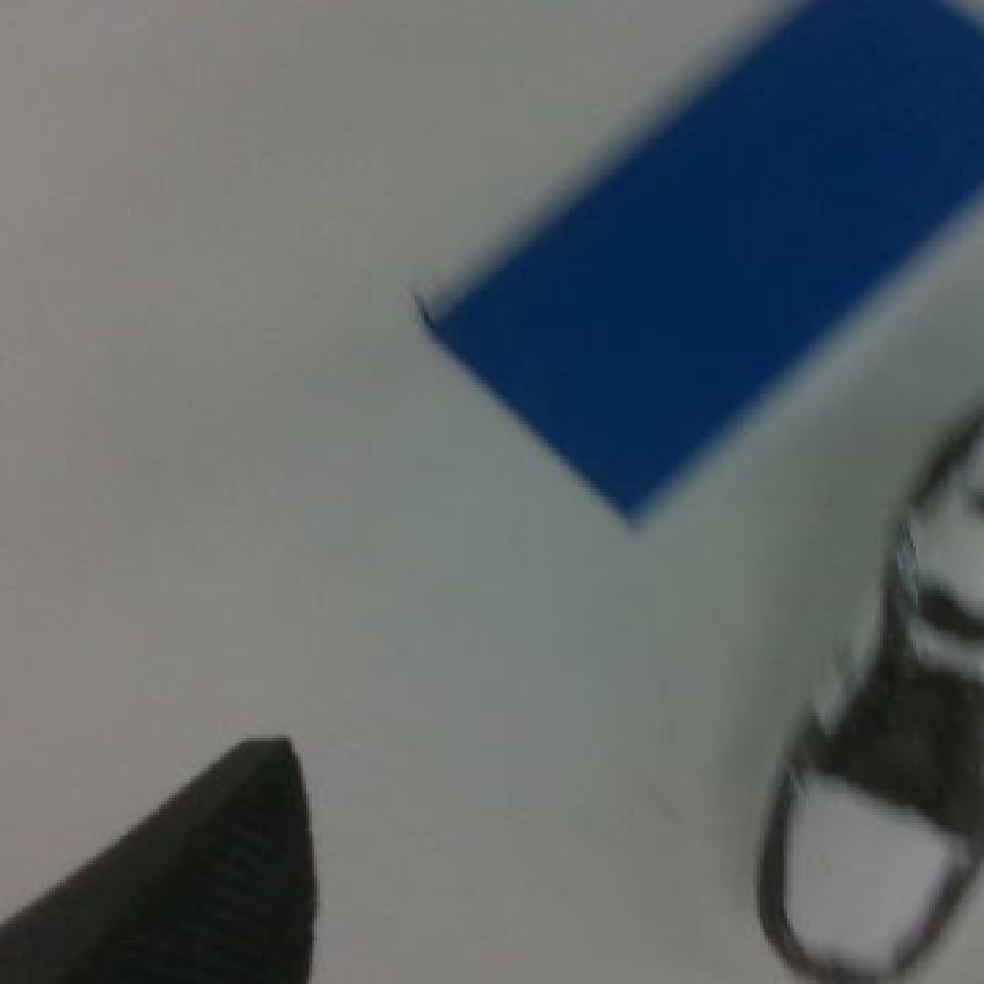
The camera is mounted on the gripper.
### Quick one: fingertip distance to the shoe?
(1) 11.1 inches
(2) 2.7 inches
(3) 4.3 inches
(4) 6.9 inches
4

